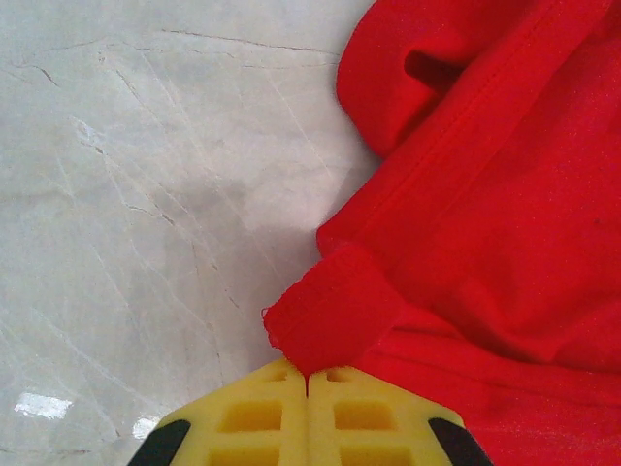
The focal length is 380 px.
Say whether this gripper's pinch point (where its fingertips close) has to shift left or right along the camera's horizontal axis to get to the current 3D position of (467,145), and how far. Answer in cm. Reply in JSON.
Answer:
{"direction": "right", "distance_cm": 5.3}

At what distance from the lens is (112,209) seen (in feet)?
0.43

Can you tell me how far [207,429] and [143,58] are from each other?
0.400ft

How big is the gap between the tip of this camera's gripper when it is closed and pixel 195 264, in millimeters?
67

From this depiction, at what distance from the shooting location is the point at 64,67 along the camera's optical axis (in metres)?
0.12

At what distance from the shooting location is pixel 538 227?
0.544ft

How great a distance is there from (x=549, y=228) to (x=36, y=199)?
202mm

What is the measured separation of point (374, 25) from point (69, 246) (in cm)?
13.4

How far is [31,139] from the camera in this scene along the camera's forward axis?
123 millimetres

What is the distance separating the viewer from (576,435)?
172mm

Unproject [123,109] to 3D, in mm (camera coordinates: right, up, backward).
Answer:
(-62, 43, -130)

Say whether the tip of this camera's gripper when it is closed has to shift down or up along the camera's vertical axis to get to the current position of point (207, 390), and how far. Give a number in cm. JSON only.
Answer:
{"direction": "down", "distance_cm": 2.4}

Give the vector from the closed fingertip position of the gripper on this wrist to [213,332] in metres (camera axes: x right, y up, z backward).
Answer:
(-0.035, -0.002, -0.050)

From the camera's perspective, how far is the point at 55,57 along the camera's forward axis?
12.3 cm

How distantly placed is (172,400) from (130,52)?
4.90 inches

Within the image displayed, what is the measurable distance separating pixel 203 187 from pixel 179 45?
0.05m

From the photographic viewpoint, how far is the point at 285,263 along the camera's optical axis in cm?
14.8

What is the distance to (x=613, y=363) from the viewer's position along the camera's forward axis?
0.573 feet

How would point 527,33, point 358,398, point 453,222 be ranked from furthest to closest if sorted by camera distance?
point 453,222 > point 527,33 > point 358,398

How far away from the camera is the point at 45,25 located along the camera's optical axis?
12.2 centimetres

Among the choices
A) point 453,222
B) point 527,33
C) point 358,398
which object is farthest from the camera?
point 453,222

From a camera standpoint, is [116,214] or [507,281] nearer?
[116,214]

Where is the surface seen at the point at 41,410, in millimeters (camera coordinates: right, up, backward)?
(-90, -60, -129)

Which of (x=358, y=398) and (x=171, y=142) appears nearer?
(x=358, y=398)

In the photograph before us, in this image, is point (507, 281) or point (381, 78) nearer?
point (381, 78)

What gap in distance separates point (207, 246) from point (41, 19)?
0.09 meters

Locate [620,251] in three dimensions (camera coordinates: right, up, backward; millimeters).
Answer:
(148, -8, -176)
